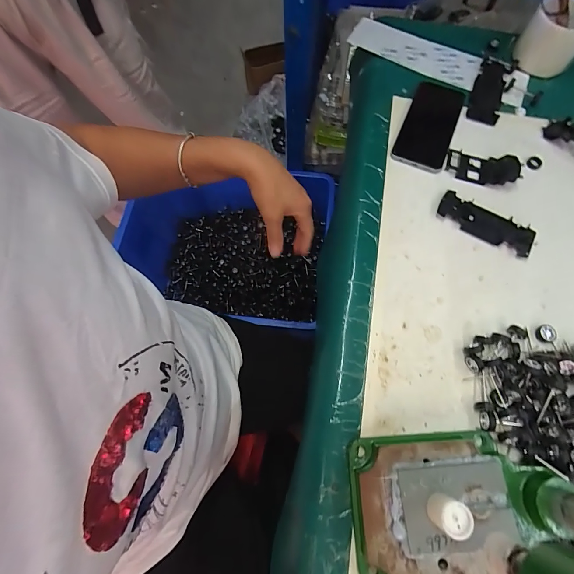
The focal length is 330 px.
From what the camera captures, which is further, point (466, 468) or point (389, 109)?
point (389, 109)

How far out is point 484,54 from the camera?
52.8 cm

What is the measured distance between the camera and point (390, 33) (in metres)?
0.539

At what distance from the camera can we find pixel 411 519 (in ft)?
0.919

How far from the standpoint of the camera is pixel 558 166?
0.442 meters

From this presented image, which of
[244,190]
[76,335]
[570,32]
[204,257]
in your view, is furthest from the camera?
[204,257]

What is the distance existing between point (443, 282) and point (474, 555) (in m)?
0.261

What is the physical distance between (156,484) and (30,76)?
78.5 centimetres

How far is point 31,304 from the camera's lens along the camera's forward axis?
0.195m

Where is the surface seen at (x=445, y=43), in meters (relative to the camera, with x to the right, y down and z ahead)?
(0.268, -0.413, 0.528)

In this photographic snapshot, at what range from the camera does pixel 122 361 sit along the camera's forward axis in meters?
0.244

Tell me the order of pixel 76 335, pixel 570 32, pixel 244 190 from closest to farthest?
1. pixel 76 335
2. pixel 570 32
3. pixel 244 190

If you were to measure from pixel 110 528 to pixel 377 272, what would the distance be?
333 millimetres

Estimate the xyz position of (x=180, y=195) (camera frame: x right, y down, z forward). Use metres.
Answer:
(-0.346, -0.303, 1.095)

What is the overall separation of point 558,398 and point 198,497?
1.457 feet

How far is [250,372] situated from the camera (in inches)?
25.02

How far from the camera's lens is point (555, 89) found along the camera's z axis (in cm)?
50.1

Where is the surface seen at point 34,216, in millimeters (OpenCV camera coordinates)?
(-159, -45, 217)

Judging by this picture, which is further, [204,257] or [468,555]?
[204,257]

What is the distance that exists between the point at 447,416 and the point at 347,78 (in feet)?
2.573

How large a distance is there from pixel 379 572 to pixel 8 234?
0.385 m

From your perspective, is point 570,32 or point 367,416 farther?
point 570,32

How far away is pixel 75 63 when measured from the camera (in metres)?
0.646
